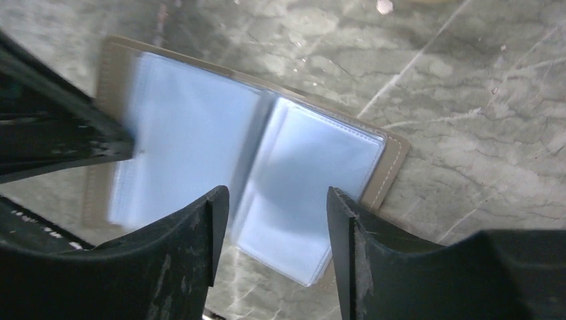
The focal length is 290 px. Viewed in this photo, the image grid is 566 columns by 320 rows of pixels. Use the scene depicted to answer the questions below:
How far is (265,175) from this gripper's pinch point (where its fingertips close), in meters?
0.02

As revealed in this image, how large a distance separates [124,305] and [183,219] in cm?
4.3

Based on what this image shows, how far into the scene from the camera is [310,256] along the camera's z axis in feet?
0.57

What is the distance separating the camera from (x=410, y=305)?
2.25 inches

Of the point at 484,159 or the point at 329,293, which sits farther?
the point at 329,293

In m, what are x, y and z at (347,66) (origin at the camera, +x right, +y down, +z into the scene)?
(0.030, -0.047, 0.147)

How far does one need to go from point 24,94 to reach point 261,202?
4.62 inches

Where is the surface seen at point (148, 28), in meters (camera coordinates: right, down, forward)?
(-0.084, -0.078, 0.172)

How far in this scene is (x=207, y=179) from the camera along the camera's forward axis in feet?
0.53

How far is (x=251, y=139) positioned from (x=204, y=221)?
0.06m

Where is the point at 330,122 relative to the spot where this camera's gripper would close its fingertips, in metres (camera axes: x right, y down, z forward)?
(0.028, -0.038, 0.004)

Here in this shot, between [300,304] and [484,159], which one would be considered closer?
[484,159]

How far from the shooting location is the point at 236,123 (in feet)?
0.49

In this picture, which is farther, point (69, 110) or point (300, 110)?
point (300, 110)

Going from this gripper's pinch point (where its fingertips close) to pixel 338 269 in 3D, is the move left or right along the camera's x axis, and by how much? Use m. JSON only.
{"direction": "right", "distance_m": 0.026}

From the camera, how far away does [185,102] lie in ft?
0.47

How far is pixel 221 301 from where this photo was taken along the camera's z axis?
0.21 m

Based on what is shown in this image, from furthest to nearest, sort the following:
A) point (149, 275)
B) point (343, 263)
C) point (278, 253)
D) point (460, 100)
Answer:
point (278, 253) > point (460, 100) > point (343, 263) > point (149, 275)

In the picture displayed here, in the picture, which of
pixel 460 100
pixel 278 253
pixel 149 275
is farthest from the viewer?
pixel 278 253

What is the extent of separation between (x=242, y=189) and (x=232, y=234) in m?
0.04

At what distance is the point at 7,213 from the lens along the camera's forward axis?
253mm

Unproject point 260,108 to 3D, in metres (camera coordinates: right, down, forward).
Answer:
(-0.014, -0.026, 0.151)

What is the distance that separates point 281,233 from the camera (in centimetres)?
17.5

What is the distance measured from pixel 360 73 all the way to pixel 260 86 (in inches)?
2.12

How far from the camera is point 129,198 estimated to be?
6.08 inches

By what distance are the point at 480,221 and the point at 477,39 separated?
0.291 feet

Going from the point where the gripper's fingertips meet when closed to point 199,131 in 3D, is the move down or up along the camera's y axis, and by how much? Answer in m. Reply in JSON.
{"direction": "up", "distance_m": 0.033}
